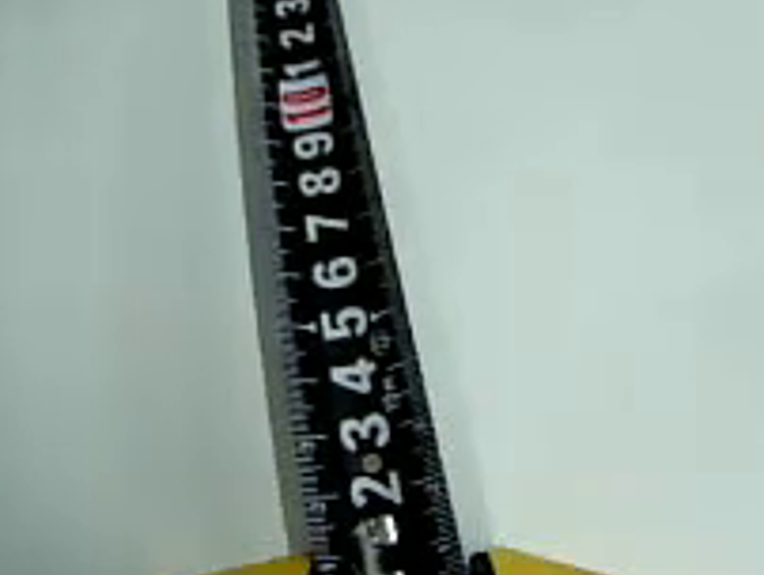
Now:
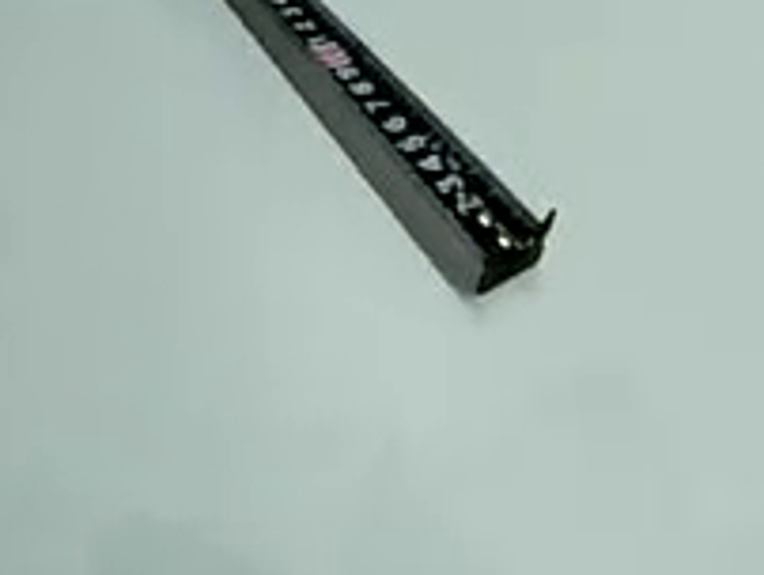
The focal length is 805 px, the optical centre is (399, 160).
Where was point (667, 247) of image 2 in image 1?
out of view
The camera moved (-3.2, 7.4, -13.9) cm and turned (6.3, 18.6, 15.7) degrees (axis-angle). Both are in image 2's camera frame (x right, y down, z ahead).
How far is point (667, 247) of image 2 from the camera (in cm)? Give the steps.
Same point in image 1: out of view, so can't triangulate
Depth ~ 24.8 cm
